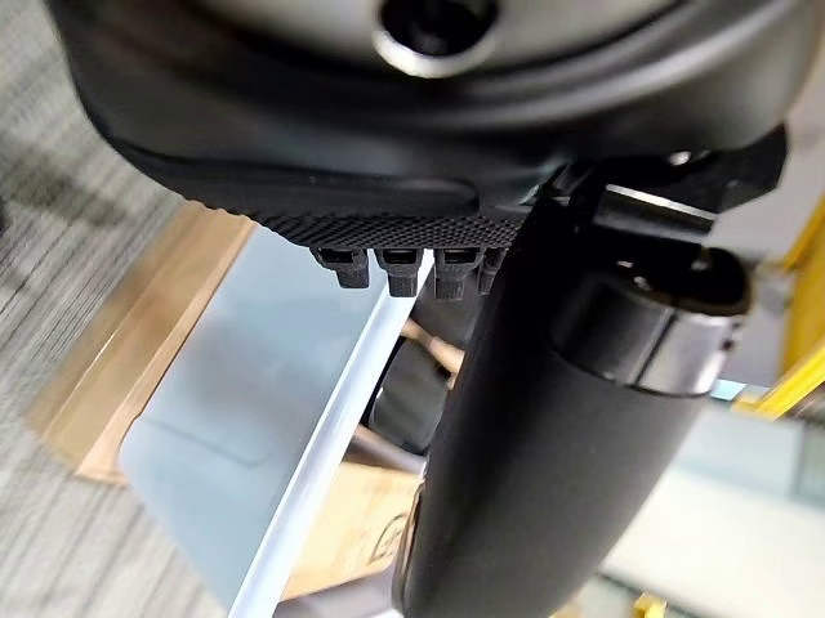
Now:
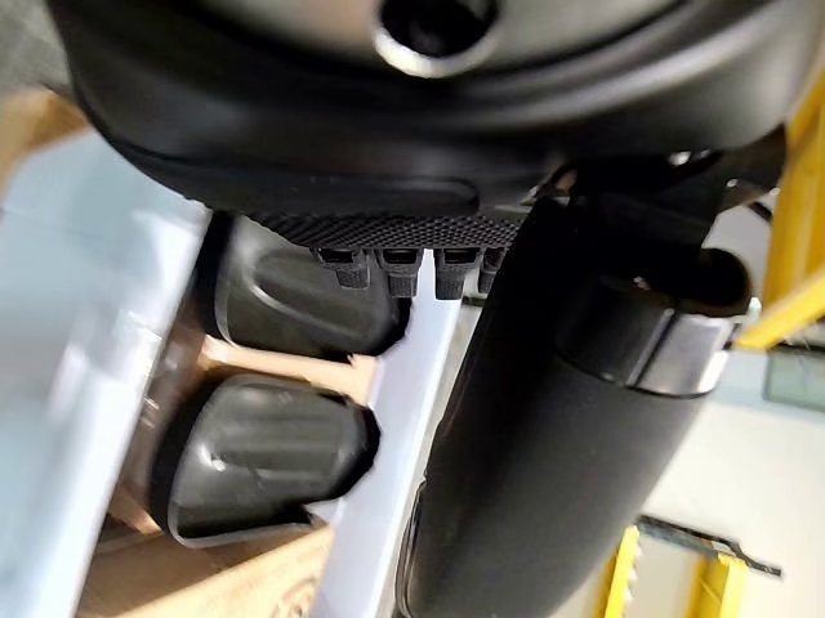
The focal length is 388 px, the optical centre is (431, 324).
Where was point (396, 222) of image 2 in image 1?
on the gripper
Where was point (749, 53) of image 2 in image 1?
on the gripper
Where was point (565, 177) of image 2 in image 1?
on the gripper
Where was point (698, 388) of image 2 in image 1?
on the gripper
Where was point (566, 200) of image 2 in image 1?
on the gripper
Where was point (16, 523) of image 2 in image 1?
[322, 351]
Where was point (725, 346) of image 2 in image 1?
on the gripper
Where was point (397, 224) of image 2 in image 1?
on the gripper
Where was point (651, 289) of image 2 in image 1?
on the gripper
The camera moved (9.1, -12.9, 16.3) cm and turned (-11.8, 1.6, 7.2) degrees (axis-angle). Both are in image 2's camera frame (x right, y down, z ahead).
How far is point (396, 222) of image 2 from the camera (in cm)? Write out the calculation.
Same point in image 1: it moves with the camera, so can't triangulate
Estimated depth ~ 7.5 cm
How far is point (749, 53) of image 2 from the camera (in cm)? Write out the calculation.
Same point in image 1: it moves with the camera, so can't triangulate
Estimated depth ~ 3.8 cm
